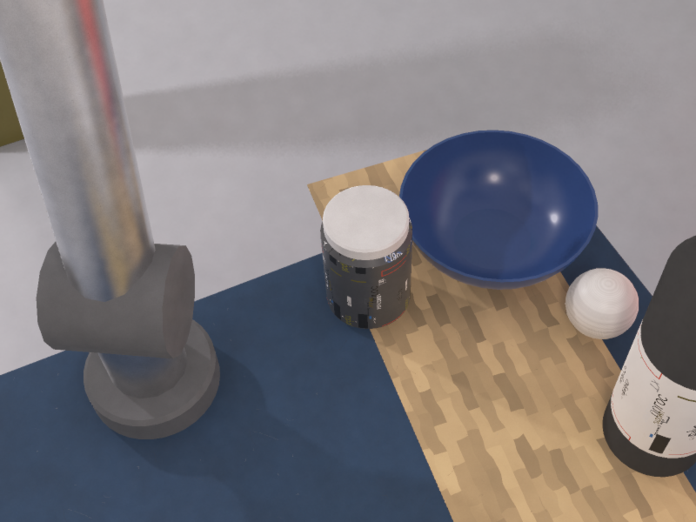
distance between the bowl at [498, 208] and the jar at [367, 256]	23.2 cm
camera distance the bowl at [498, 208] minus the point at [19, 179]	-96.4 cm
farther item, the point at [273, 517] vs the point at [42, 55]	The point at [273, 517]
